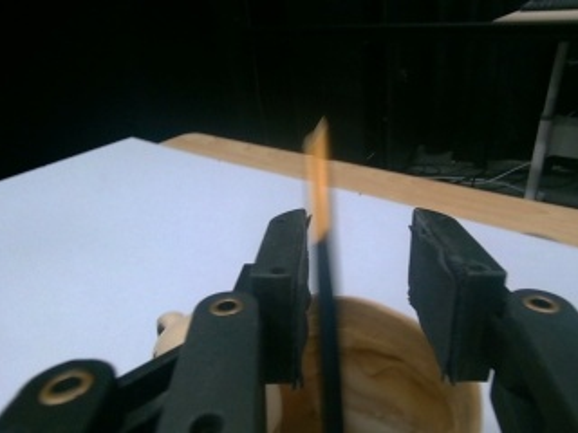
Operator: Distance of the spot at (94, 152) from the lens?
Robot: 562 millimetres
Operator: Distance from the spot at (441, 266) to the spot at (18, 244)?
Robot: 381 millimetres
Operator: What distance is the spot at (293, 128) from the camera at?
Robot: 1561 millimetres
